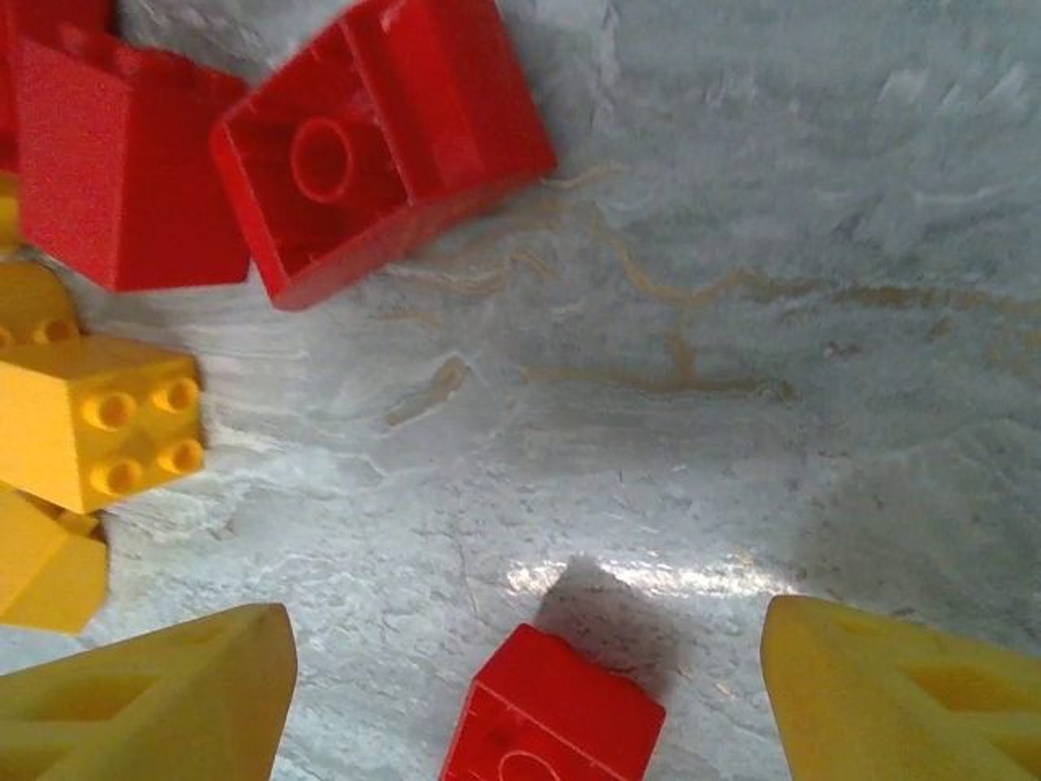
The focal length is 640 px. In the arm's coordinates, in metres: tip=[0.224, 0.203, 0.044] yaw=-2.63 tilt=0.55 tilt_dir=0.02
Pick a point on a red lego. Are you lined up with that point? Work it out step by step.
Red lego: at (553, 724)
Spot straight below the gripper: (605, 551)
Gap right in the image ~ 0.000 m
Gap up in the image ~ -0.021 m
Image right, in the arm's axes = (cos(yaw), sin(yaw)) = (cos(-2.63), sin(-2.63)) = (-0.872, -0.490)
Image up, in the arm's axes = (-sin(yaw), cos(yaw)) = (0.490, -0.872)
Move = gap right * image right + gap up * image up = 0.000 * (-0.872, -0.490) + (-0.021) * (0.490, -0.872) = (-0.010, 0.018) m
Goal = tip + move = (0.224, 0.203) + (-0.010, 0.018) = (0.214, 0.221) m
Distance to move = sqrt((-0.010)**2 + 0.018**2) = 0.021 m
Lined up (within 0.02 m)? 0.021 >= 0.02, so no
